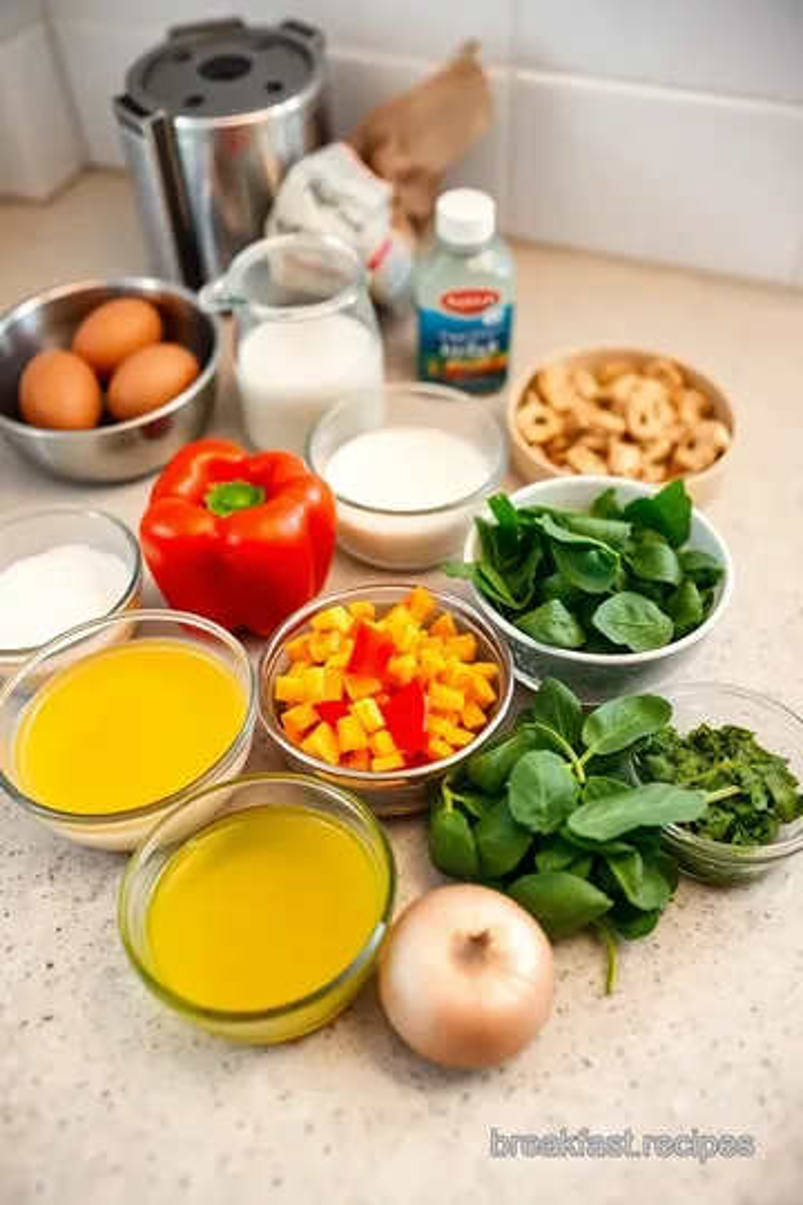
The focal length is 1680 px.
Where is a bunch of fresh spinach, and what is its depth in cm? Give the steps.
Pixel: (567, 817)
Edge pixels: (496, 739), (656, 922)
Apparent span = √((656 - 496)² + (922 - 739)²) = 243 px
True span ≈ 11.0 cm
Distance from the camera = focal length · true span / apparent span = 1680 · 11.0 / 243 = 76.0 cm
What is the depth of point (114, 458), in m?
0.973
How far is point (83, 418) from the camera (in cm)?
97.0
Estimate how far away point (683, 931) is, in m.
0.781
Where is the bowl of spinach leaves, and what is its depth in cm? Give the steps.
Pixel: (598, 581)
Edge pixels: (444, 565), (730, 596)
Apparent span = √((730 - 444)² + (596 - 565)²) = 288 px
True span ≈ 14.4 cm
Distance from the camera = focal length · true span / apparent span = 1680 · 14.4 / 288 = 84.0 cm
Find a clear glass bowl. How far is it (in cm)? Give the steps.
Pixel: (199, 820)
Edge pixels: (233, 1040), (277, 775)
Apparent span = √((277 - 233)² + (1040 - 775)²) = 269 px
True span ≈ 12.4 cm
Distance from the camera = focal length · true span / apparent span = 1680 · 12.4 / 269 = 77.4 cm
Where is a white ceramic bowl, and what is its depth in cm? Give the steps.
Pixel: (603, 666)
Edge pixels: (598, 478), (607, 697)
Apparent span = √((607 - 598)² + (697 - 478)²) = 219 px
True span ≈ 10.9 cm
Distance from the camera = focal length · true span / apparent span = 1680 · 10.9 / 219 = 83.6 cm
